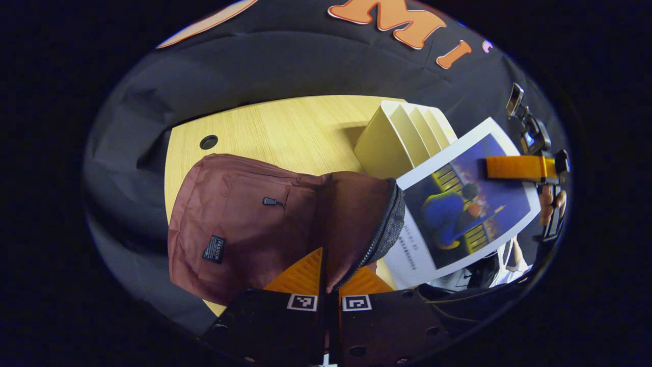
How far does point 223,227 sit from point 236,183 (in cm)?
8.5

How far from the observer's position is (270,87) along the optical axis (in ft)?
1.188

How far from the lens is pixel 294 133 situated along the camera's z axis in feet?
1.348

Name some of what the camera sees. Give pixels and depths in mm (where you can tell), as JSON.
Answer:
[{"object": "shelf", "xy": [402, 137]}, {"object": "table", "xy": [285, 127], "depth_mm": 413}]

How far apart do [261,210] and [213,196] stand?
8.8 centimetres

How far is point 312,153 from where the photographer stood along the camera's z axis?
39.8 centimetres

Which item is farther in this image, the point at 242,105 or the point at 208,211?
the point at 242,105

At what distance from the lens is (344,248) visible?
117 mm

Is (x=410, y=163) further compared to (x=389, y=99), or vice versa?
(x=389, y=99)

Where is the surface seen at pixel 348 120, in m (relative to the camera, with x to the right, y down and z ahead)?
(0.076, -0.245, 0.492)

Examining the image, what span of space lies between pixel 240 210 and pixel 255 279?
125 millimetres

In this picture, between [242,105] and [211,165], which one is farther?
[242,105]

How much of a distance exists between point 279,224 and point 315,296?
188 millimetres

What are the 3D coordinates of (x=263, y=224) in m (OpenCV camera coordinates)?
(-0.096, 0.069, 0.232)

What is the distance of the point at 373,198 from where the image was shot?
0.137 m

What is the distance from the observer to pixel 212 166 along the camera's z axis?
0.228 m

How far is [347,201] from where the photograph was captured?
15.6cm

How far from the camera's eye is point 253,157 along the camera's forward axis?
35.0 cm
